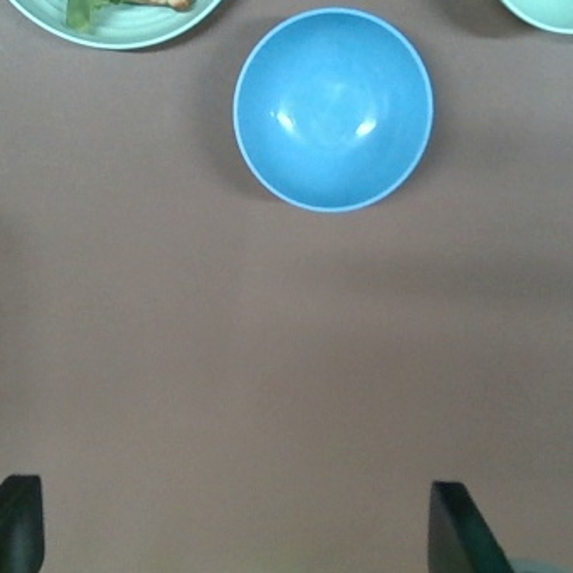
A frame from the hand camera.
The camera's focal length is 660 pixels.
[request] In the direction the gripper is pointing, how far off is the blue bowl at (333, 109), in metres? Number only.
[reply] 0.336
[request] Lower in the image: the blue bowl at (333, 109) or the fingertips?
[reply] The fingertips.
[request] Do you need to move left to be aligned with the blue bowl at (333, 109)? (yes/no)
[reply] No.
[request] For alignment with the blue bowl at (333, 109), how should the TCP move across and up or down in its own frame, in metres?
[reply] 0.050 right; 0.151 up
